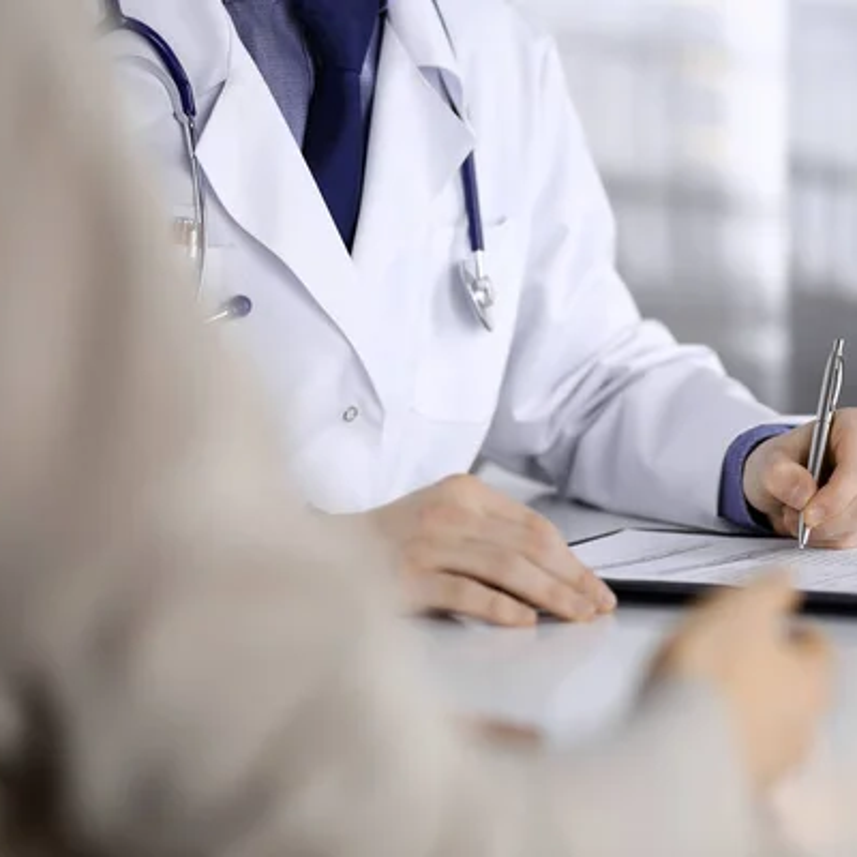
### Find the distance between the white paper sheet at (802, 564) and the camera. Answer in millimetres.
1450 millimetres

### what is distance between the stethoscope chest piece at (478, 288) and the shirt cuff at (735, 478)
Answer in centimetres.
26 centimetres

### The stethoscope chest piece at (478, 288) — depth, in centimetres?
177 centimetres

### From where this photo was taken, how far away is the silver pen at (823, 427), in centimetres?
156 centimetres

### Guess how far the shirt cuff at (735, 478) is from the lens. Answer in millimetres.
1639 millimetres

